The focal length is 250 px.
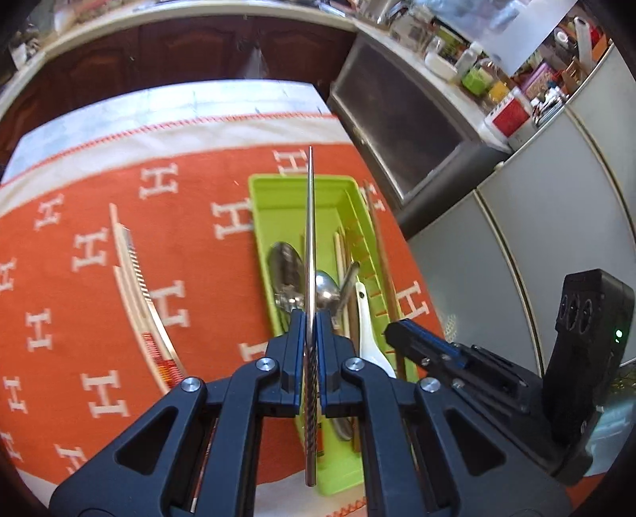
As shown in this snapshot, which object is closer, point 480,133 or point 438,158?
point 480,133

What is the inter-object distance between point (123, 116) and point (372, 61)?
0.745 metres

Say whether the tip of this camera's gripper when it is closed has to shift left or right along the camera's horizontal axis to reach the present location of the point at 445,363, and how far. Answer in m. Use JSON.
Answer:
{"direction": "right", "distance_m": 0.075}

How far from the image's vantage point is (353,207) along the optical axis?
26.4cm

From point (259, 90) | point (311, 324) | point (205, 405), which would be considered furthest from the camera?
point (259, 90)

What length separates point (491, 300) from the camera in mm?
476

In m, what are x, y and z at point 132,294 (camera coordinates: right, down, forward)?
(-0.165, 0.041, 0.179)

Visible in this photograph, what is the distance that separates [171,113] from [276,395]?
39.4cm

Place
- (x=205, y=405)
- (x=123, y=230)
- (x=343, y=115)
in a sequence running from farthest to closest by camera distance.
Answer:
(x=343, y=115), (x=123, y=230), (x=205, y=405)

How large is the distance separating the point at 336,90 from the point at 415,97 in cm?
39.9

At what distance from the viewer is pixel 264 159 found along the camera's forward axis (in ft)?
0.969

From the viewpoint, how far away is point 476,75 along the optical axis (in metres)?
0.485

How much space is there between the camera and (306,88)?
0.419m

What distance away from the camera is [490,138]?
424 mm

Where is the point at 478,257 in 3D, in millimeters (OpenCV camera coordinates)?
(414, 18, 505)

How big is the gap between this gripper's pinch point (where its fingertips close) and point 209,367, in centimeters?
12.2

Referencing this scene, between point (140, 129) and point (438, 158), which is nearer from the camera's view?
point (140, 129)

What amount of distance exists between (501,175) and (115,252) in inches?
26.96

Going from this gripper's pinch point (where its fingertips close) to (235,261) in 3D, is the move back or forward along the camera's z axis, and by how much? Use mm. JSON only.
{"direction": "forward", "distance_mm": 100}

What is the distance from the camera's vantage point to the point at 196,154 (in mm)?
266

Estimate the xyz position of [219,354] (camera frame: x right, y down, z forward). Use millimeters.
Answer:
(-80, 91, 189)

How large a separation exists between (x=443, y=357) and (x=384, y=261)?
122mm

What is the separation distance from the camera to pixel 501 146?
434 mm

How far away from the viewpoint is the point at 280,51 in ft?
2.087

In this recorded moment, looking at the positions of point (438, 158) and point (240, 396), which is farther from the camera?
point (438, 158)

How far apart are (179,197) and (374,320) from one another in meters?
0.247

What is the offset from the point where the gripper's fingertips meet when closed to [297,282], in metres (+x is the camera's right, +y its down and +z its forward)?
(-0.013, -0.006, 0.086)
